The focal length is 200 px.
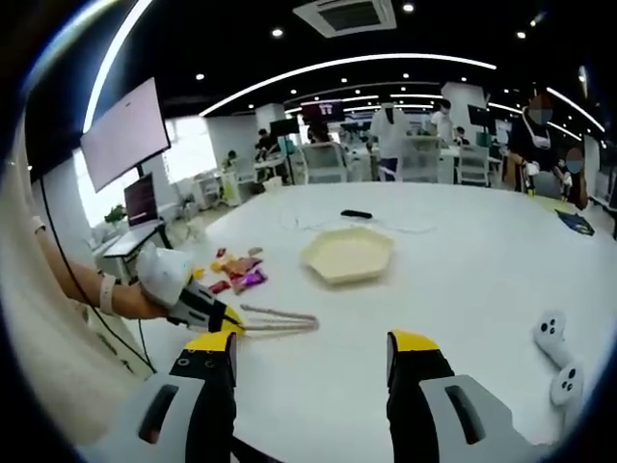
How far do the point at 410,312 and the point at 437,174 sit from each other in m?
1.778

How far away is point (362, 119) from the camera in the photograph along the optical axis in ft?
16.681

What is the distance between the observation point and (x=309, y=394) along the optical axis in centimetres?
21.5

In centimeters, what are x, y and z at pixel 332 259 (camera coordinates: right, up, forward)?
(4.8, -5.0, 48.2)

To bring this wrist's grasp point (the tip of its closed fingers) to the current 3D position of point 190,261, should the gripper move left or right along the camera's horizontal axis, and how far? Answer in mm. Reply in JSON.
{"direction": "left", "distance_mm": 169}

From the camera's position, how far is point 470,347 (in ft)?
0.675

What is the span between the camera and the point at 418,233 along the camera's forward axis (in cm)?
52.4

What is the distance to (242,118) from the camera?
5528 mm

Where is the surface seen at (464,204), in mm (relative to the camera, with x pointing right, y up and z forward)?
(622, 143, 658)

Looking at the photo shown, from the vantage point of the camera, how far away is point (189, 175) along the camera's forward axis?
4453 mm

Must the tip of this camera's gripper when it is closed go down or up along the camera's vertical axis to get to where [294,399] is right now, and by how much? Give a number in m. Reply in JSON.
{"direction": "down", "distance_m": 0.157}

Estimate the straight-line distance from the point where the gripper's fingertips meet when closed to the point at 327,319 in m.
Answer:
0.220

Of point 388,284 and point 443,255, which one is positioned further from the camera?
point 443,255

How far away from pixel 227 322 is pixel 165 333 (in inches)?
8.08

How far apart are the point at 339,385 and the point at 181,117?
20.068 feet

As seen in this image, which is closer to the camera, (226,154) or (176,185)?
(176,185)

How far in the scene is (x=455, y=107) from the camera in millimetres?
3434

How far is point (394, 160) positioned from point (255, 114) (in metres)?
5.429

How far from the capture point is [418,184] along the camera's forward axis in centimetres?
95.7

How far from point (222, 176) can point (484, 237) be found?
4.429 m

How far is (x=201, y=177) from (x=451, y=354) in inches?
206.74

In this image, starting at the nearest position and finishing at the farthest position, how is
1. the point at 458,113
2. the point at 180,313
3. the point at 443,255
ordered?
the point at 180,313, the point at 443,255, the point at 458,113

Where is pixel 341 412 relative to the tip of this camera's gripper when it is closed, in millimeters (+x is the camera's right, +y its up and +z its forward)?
(26, -159, 56)

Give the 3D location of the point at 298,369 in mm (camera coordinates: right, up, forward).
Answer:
(-19, -189, 252)

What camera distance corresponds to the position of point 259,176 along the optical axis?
12.383 ft

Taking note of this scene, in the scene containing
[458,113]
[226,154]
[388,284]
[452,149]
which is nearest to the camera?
[388,284]

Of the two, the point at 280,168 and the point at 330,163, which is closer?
the point at 330,163
